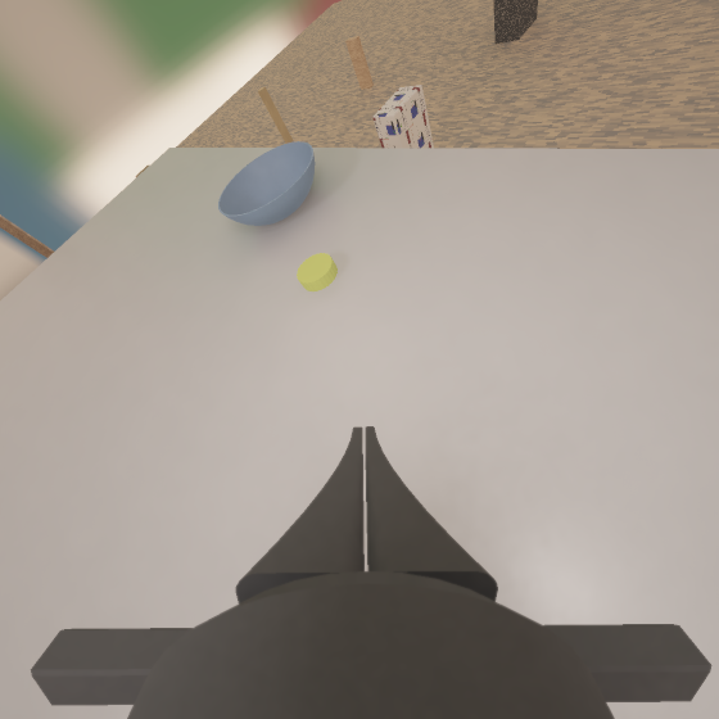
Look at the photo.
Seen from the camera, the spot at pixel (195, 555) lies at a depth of 0.300 m.
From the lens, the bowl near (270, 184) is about 0.605 m away.
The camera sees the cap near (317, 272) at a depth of 0.415 m.
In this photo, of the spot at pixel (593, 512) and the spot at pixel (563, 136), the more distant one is the spot at pixel (563, 136).
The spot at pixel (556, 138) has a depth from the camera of 1.438 m.
